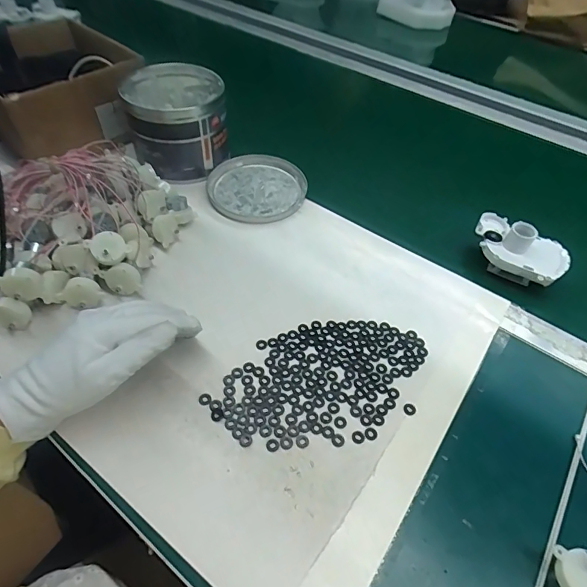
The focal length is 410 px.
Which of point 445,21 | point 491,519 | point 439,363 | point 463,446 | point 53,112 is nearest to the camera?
point 491,519

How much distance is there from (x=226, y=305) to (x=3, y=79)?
48.5 centimetres

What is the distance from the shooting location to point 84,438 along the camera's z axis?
1.083 ft

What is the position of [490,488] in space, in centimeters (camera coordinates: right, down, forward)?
(15.8, 15.6, 32.7)

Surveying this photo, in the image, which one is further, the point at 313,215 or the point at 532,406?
the point at 313,215

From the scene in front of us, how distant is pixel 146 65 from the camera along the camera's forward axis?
1.738ft

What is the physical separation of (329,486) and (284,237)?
0.276 m

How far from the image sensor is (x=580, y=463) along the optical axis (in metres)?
0.342

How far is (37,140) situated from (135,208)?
0.662 feet

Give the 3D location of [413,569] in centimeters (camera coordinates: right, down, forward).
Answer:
(8.5, 19.4, 28.7)

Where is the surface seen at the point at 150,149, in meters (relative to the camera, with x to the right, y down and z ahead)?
(-0.181, -0.183, 0.518)

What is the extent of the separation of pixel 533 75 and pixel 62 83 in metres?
1.124

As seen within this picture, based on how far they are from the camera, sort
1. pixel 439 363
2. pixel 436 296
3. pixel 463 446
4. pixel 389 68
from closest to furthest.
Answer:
pixel 463 446
pixel 439 363
pixel 436 296
pixel 389 68

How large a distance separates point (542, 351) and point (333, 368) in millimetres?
215

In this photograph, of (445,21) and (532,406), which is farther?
(445,21)

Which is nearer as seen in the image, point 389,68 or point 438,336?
point 438,336

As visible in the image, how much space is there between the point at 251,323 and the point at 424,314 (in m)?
0.186

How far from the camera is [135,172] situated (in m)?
0.464

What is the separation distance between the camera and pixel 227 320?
414mm

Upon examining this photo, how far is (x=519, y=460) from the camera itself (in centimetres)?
34.3

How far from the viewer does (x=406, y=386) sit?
378mm

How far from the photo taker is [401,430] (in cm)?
35.1

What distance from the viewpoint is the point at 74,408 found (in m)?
0.312
